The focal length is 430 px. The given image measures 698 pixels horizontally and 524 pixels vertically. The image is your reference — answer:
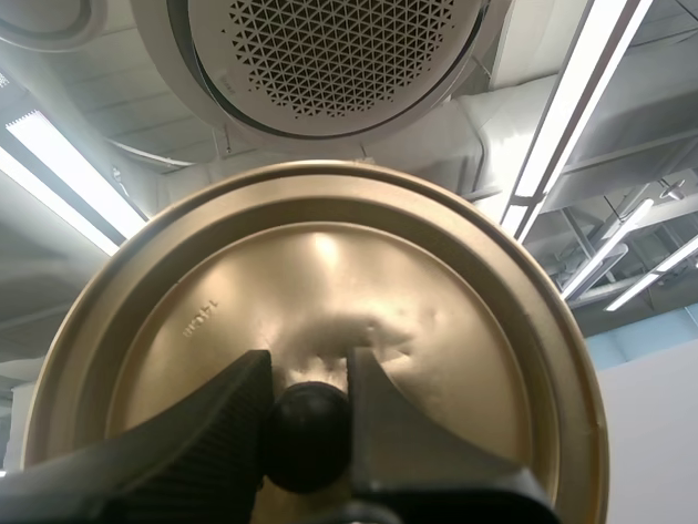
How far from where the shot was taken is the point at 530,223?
254.6cm

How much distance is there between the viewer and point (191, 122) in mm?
2747

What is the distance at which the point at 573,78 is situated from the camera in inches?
59.83

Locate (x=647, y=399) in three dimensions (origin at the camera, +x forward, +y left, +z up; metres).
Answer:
(0.547, -0.388, -0.179)

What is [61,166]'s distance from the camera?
136.0cm

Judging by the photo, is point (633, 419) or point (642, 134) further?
point (642, 134)

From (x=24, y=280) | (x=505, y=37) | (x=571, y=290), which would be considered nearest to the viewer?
(x=505, y=37)

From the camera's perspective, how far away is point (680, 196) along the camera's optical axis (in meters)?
2.95

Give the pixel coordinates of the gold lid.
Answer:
(440, 318)

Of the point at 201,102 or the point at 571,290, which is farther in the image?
the point at 571,290

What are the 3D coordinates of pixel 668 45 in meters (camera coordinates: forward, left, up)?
(2.050, -1.566, 1.060)

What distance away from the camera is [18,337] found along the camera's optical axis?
2.53m

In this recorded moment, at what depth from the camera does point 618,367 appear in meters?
0.57

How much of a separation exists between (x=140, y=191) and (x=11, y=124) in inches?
32.45

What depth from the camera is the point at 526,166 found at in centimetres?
206.2

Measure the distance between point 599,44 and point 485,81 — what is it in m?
0.80

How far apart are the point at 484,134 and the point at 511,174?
345 mm

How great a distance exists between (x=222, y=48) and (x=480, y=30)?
0.76 metres
